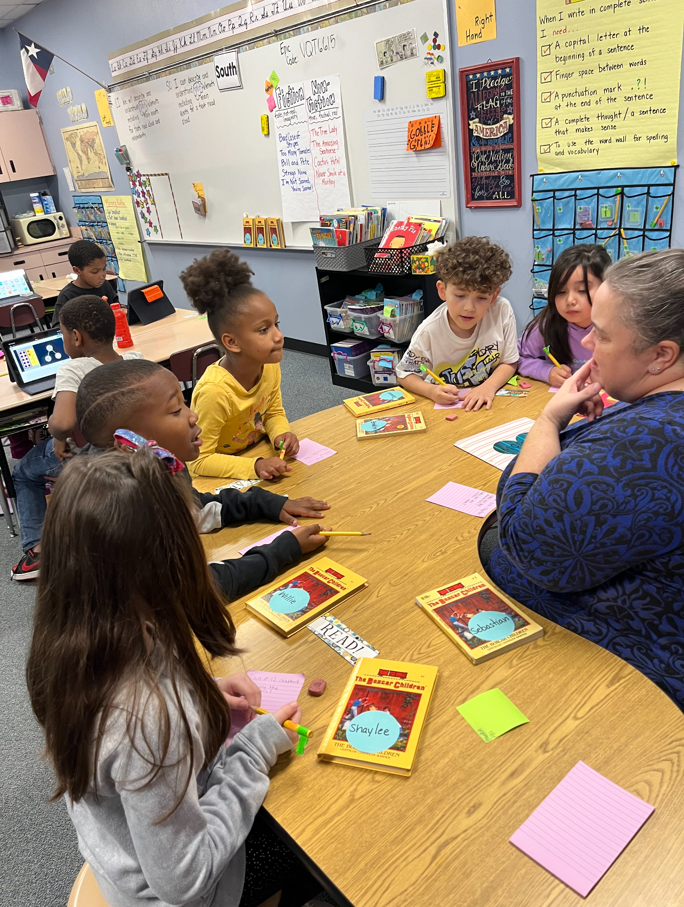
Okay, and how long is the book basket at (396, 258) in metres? 0.35 m.
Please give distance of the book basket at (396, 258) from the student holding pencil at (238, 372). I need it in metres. 1.52 m.
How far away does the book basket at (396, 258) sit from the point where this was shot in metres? 3.63 m.
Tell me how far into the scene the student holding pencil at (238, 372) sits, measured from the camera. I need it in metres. 2.35 m.
